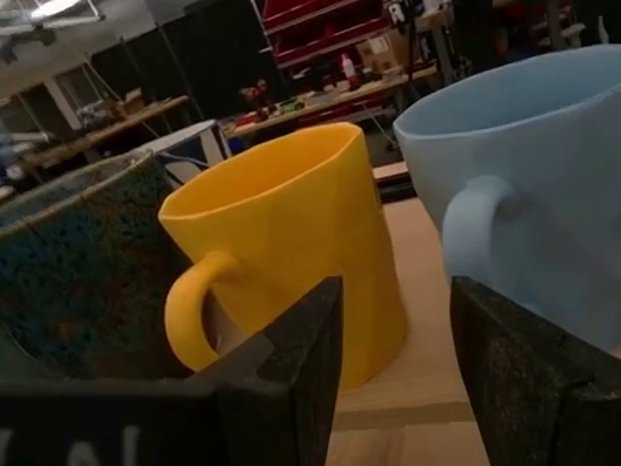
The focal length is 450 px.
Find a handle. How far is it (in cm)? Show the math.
Location: (216, 268)
Edges: (184, 365), (208, 254)
Apparent span = √((208 - 184)² + (365 - 254)²) = 114 px
Real span ≈ 3.8 cm
Distance from the camera = focal length · real span / apparent span = 450 · 3.8 / 114 = 15.0 cm
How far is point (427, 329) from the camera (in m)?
0.217
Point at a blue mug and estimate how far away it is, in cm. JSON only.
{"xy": [531, 142], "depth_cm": 12.7}
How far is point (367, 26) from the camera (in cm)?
334.7
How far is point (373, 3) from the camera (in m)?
3.319
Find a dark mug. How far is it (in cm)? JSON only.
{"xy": [66, 261], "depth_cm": 18.6}
